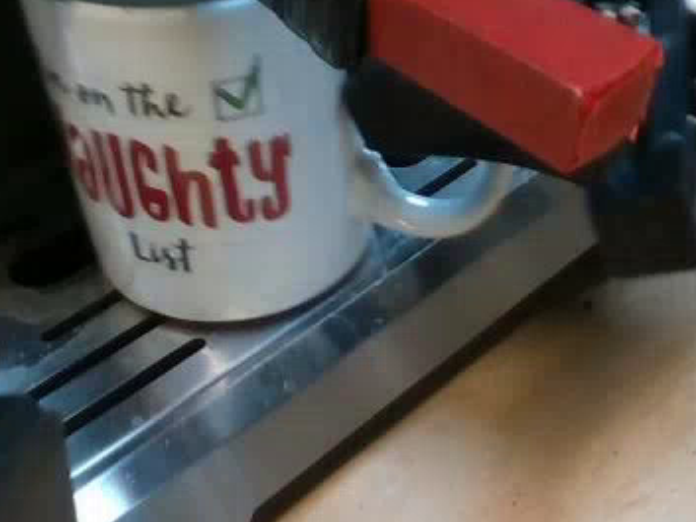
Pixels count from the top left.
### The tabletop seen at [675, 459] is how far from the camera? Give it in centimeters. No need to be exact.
Roughly 36 centimeters from the viewpoint.

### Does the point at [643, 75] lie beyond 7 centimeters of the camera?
yep

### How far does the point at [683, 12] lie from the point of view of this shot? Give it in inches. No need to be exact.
It's roughly 9 inches from the lens.

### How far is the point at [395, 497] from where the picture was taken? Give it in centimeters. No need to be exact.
I'd estimate 35 centimeters.

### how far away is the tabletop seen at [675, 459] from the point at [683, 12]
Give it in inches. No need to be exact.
About 7 inches apart.

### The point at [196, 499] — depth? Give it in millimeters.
About 307 millimeters.

